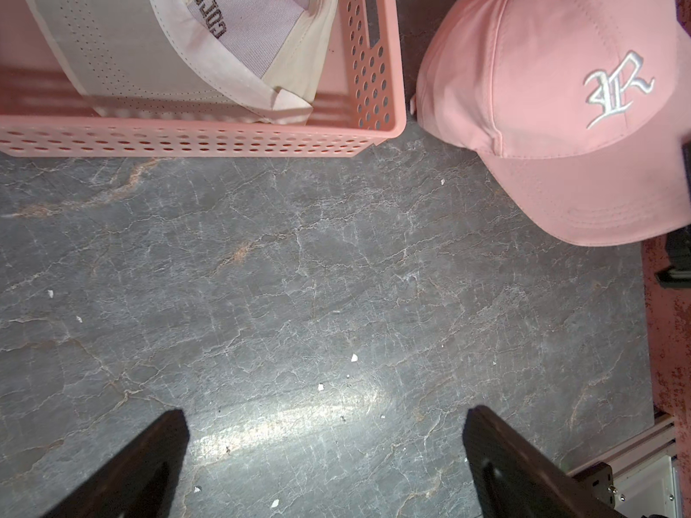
Does the gap between the lens and the spot at pixel x=285, y=181 exceed 0.1m? Reply YES or NO. YES.
How far is the cap located at x=543, y=112 to the pink perforated basket located at x=183, y=131? Use a full sentence. A string stretched from the cap located at x=543, y=112 to the pink perforated basket located at x=183, y=131 would measure 0.287m.
Say the depth of the pink perforated basket located at x=183, y=131. Use a full sentence. The estimated depth of the pink perforated basket located at x=183, y=131 from the camera is 0.206m.
I'm wondering how far the spot at pixel x=285, y=181 is from the spot at pixel x=396, y=479. Use a full sentence. The distance from the spot at pixel x=396, y=479 to the spot at pixel x=285, y=181 is 0.354m.
Along the viewing direction, how far away is the cap located at x=543, y=112? Use a full sentence. In this image, the depth of the cap located at x=543, y=112 is roughly 0.252m.
